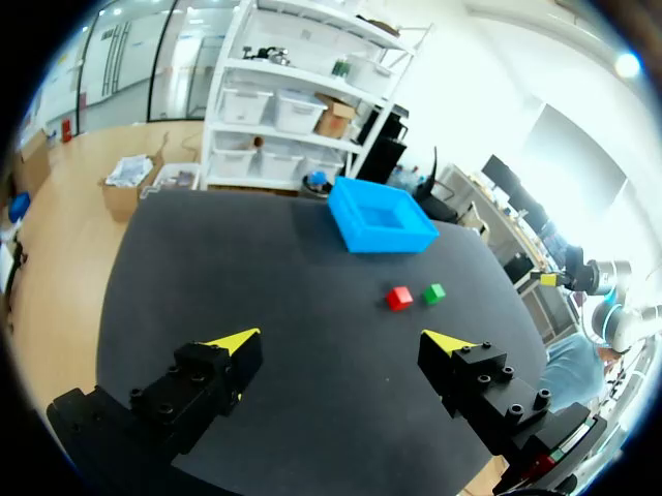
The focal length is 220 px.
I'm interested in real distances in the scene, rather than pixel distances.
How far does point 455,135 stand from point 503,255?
5.789 feet

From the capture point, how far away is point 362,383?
25.7 centimetres

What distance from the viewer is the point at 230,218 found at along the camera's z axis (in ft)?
1.154

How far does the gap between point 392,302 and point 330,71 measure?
160.5 cm

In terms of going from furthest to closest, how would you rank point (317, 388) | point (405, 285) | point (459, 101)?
point (459, 101) → point (405, 285) → point (317, 388)

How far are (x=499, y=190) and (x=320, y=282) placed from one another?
10.685 feet

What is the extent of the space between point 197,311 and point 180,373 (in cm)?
20.3

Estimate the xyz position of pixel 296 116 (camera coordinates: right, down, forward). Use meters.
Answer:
(-0.264, -0.822, 1.109)

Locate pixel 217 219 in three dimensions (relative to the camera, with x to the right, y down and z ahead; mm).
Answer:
(-215, -59, 337)

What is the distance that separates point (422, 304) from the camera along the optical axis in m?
0.409

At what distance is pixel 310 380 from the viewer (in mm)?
238

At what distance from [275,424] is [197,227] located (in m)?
0.314

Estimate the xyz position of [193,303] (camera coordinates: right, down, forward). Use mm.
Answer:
(-189, 65, 231)

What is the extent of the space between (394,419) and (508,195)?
3225 mm

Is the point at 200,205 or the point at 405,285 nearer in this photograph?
the point at 200,205

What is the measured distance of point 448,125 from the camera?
2.009m

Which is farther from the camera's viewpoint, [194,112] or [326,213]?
[194,112]

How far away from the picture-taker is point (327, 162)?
5.064 feet

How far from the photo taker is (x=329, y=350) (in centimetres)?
27.4

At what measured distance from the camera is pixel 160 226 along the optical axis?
270 mm

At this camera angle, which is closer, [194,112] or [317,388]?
[317,388]

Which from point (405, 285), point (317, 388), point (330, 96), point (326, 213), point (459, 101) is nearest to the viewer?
point (317, 388)

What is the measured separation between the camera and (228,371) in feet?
0.252
